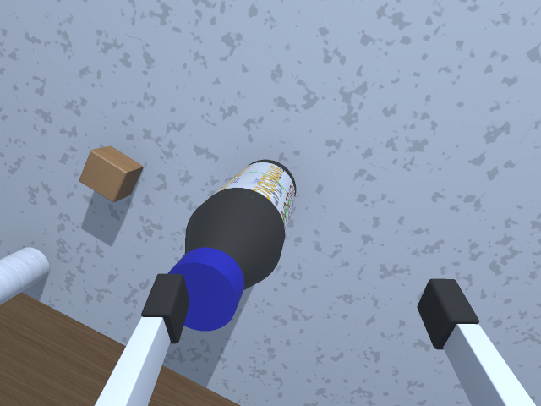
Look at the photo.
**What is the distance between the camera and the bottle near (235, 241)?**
About 13.8 centimeters

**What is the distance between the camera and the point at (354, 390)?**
About 32.8 centimeters

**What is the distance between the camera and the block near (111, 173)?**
About 26.4 centimeters

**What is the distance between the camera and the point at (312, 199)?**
About 27.5 centimeters

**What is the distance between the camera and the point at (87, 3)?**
About 25.4 centimeters

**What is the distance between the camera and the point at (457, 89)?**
About 23.5 centimeters

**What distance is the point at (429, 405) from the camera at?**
About 32.0 centimeters

